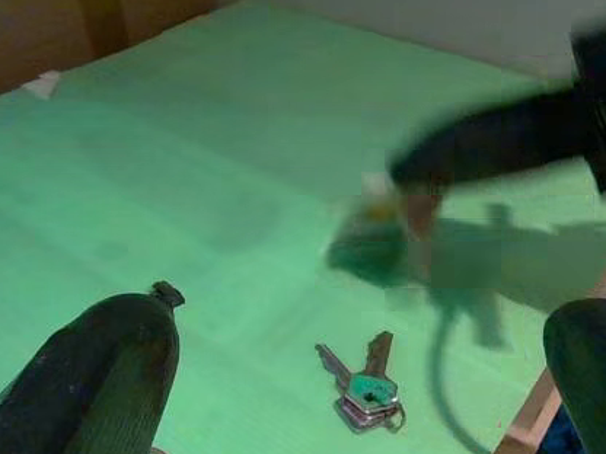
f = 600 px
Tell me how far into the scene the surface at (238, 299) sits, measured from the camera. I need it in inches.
12.6 in
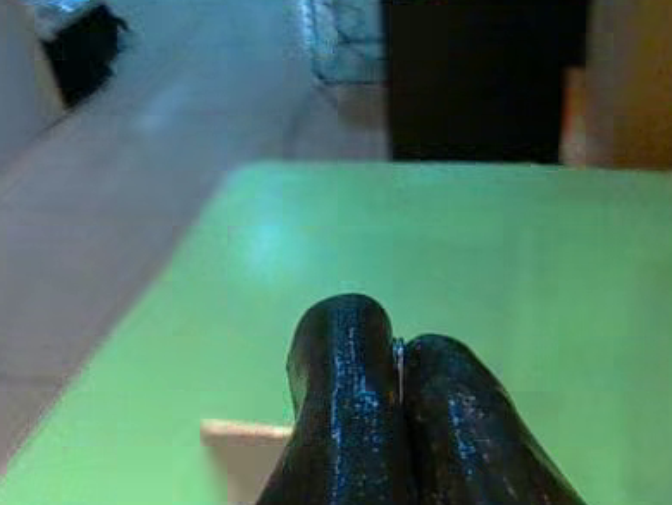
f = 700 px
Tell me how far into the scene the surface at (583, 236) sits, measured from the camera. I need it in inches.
17.3 in
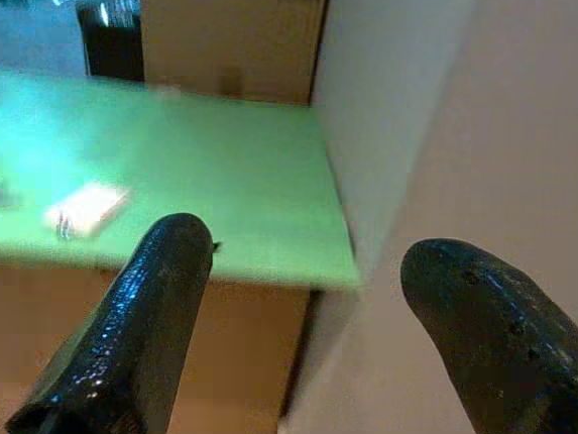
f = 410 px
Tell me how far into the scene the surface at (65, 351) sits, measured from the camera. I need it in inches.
2.4 in
